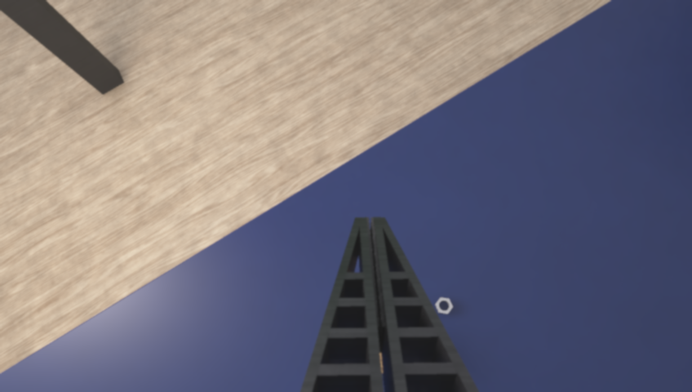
### Is the spot at pixel [573, 308] more remote from the camera than the spot at pixel [132, 89]? (yes/no)
No

### Is the spot at pixel [538, 174] more remote from the camera than the spot at pixel [237, 122]? (yes/no)
No

### Is the spot at pixel [225, 11] more remote from the camera than the nut at [448, 302]? (yes/no)
Yes

### Is the spot at pixel [174, 203] more remote from the camera than the spot at pixel [548, 265]? (yes/no)
Yes

### Measure the spot at pixel [225, 11] to the nut at [448, 302], straight line. Measure in meters.
1.536 m

